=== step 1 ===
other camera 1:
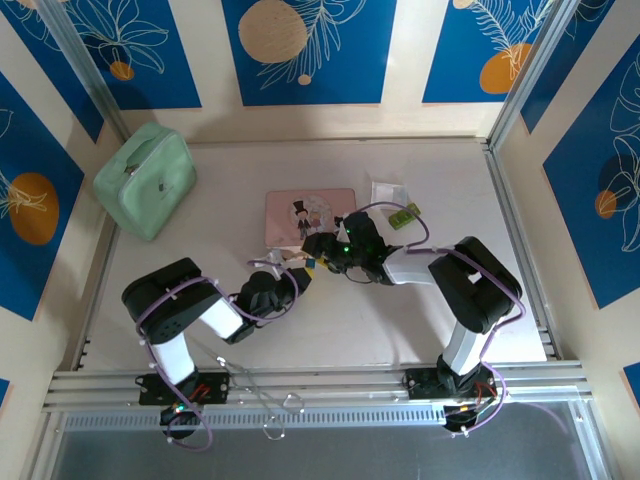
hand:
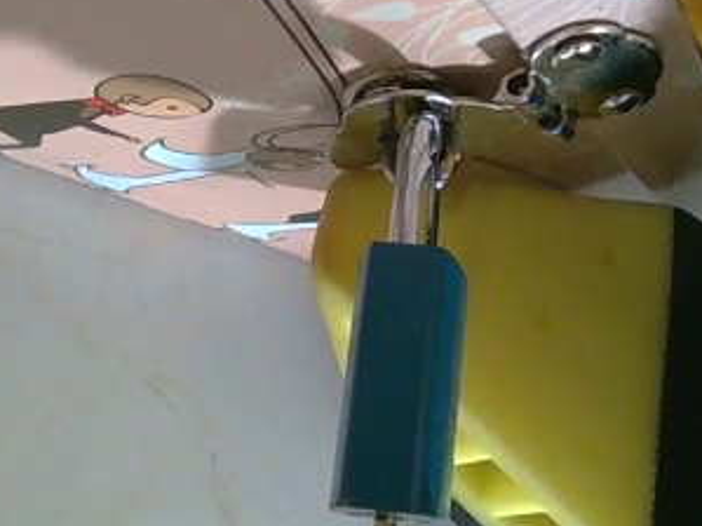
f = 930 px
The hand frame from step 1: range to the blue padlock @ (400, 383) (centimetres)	9
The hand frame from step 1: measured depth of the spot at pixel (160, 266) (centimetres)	15
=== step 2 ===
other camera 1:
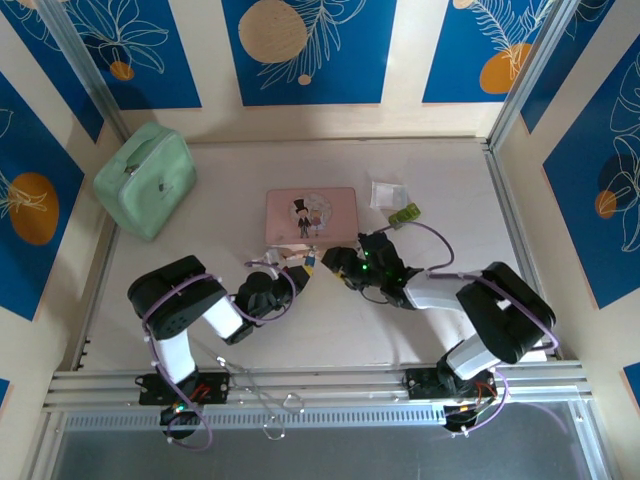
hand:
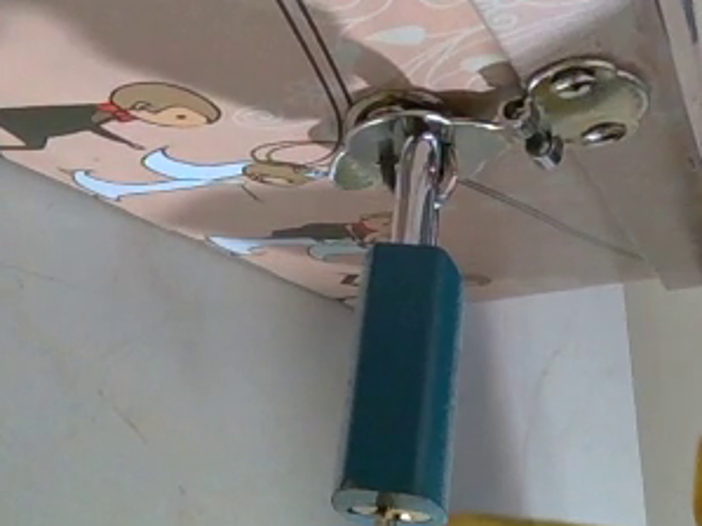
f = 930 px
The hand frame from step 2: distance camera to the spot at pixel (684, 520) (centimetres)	65
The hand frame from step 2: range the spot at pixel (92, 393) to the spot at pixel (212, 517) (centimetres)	4
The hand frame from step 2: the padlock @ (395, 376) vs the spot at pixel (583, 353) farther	spot at pixel (583, 353)
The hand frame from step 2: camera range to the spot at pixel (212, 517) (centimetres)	16
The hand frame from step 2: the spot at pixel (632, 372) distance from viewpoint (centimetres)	69
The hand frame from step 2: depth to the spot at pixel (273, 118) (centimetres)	12
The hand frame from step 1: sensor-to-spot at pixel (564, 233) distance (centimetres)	12
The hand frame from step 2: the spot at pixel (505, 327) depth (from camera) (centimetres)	35
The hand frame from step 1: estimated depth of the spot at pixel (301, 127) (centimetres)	12
